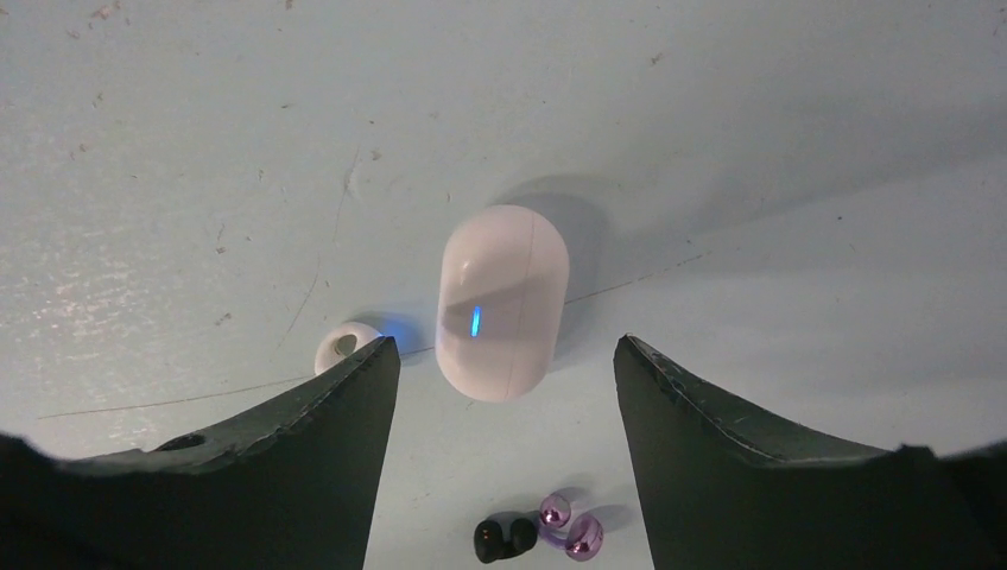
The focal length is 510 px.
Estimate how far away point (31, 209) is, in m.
0.168
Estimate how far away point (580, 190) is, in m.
0.165
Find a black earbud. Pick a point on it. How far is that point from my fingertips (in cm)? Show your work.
Where the fingertips would meet: at (505, 346), depth ≈ 14.9 cm
Black earbud: at (491, 540), depth ≈ 21.2 cm
Ahead = object depth - fingertip depth = 21.2 - 14.9 = 6.3 cm
Right of the fingertips ≈ -0.6 cm
Down from the fingertips ≈ 8.9 cm
Straight-line distance = sqrt(ahead^2 + right^2 + down^2) = sqrt(6.3^2 + (-0.6)^2 + 8.9^2) = 10.9 cm
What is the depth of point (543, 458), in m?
0.206
